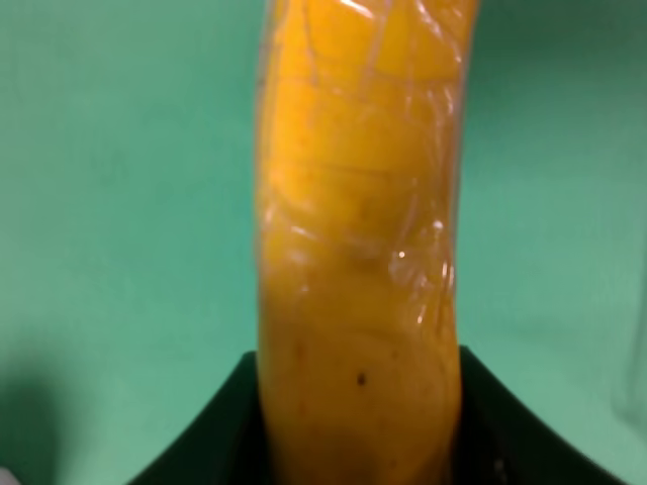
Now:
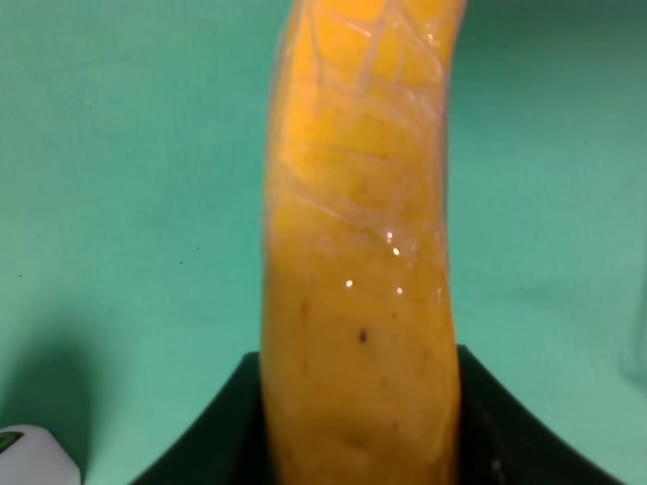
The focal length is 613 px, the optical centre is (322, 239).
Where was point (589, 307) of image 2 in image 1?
[584, 345]
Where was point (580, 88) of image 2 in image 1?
[578, 119]
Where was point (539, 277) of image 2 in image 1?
[533, 313]
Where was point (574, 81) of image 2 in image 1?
[572, 112]
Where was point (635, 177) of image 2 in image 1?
[632, 212]
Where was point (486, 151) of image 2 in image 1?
[481, 181]
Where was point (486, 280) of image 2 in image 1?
[479, 315]
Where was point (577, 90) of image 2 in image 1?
[575, 121]
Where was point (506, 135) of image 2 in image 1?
[502, 166]
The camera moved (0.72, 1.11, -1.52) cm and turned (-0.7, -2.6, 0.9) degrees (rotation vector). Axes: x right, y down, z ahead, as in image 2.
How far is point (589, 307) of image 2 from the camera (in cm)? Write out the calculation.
Match in image 1: (584, 345)
Lens distortion: small
With the camera's turn undone = (584, 345) rotated by (0.7, 2.6, -0.9) degrees = (619, 335)
Shift in x = 619 − 589 = 30 px
Pixels from centre = 619 − 322 = 297 px
Depth = (focal length × move right − pixels from centre × move ahead) ÷ shift = (613 × 0.72 − 297 × (-1.52)) ÷ 30 = (441.36 − (-451.44)) ÷ 30 = 892.8 ÷ 30 = 29.8 cm
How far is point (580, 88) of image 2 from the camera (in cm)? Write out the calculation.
Match in image 1: (578, 119)
Lens distortion: small
With the camera's turn undone = (578, 119) rotated by (0.7, 2.6, -0.9) degrees = (610, 104)
Shift in x = 610 − 580 = 30 px
Pixels from centre = 610 − 322 = 288 px
Depth = (focal length × move right − pixels from centre × move ahead) ÷ shift = (613 × 0.72 − 288 × (-1.52)) ÷ 30 = (441.36 − (-437.76)) ÷ 30 = 879.12 ÷ 30 = 29.3 cm
